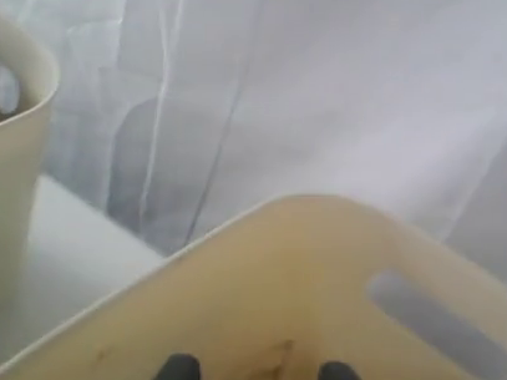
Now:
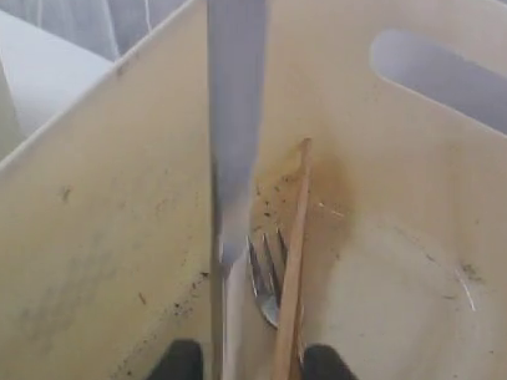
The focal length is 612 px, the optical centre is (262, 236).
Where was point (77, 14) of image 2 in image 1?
[83, 174]
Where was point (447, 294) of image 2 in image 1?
out of view
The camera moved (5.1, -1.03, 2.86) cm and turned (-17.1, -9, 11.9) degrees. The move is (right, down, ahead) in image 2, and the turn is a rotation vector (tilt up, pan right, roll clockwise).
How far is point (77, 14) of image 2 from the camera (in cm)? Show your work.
In image 1: (83, 174)
Lens distortion: small
With the camera's turn undone = (83, 174) rotated by (17.1, 9, -11.9) degrees = (146, 16)
Parallax in x = 146 - 77 = 69 px
Pixels from centre = 146 - 262 = -116 px
Depth = (focal length * move right - pixels from centre * move ahead) / parallax = (612 * 5.1 - (-116) * 2.86) / 69 = (3121.2 - (-331.76)) / 69 = 3452.96 / 69 = 50.0 cm
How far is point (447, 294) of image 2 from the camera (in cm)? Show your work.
In image 1: out of view, so can't triangulate
Depth by eye ≈ 35.5 cm
